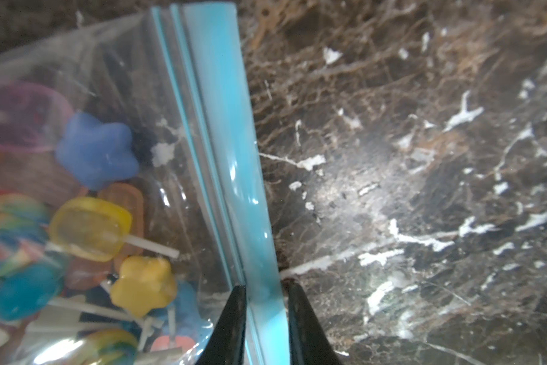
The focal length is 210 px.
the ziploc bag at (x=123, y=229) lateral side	left
